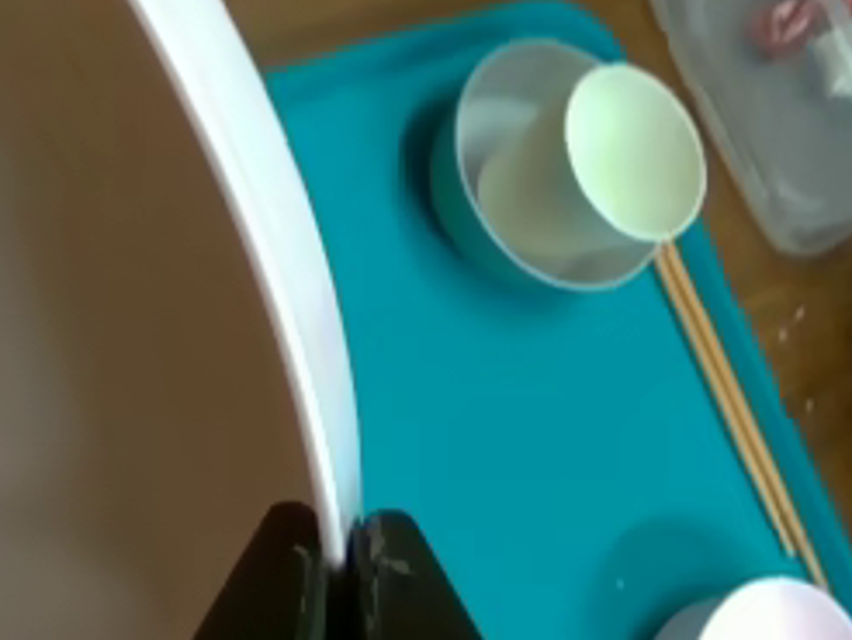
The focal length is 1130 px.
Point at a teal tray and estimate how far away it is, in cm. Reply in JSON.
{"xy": [548, 448], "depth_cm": 52.0}
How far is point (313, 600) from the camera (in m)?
0.076
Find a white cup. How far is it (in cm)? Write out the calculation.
Pixel: (593, 185)
Endpoints: (521, 254), (680, 105)
Size in pixels = √((680 - 521)² + (254 - 105)²) = 218 px
Physical size ≈ 9.6 cm
Depth = focal length · physical size / size in pixels = 1130 · 9.6 / 218 = 49.8 cm
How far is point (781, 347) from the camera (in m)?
0.607
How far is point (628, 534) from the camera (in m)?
0.525
